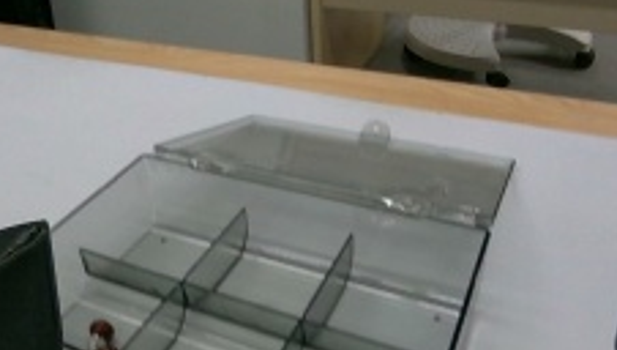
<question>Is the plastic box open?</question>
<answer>Yes, it's open.</answer>
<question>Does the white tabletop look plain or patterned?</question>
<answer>The white tabletop looks plain, with no pattern.</answer>
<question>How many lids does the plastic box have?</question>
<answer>Just one.</answer>
<question>If you measured from the camera, how much farther would pixel 487,154 be than the box seen at 293,285? Report lengths in mm. Roughly is fine. Number only.</question>
<answer>93</answer>
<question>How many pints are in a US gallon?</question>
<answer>There are eight pints in a US gallon.</answer>
